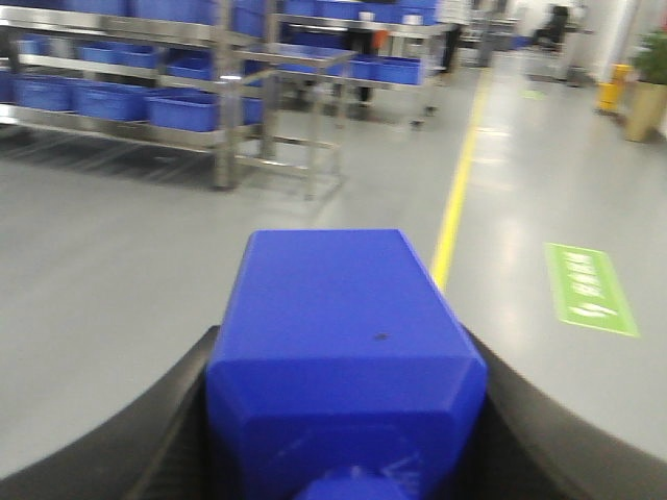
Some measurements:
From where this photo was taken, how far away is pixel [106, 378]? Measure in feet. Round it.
about 5 feet
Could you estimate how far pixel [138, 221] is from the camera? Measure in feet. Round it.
about 8 feet
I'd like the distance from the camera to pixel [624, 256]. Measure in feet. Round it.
about 8 feet
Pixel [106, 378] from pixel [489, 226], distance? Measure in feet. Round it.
about 6 feet
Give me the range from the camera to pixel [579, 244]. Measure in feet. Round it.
about 9 feet
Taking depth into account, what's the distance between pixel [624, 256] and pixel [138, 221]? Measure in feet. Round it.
about 8 feet
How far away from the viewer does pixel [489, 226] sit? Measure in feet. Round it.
about 9 feet
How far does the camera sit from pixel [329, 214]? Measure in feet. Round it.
about 9 feet
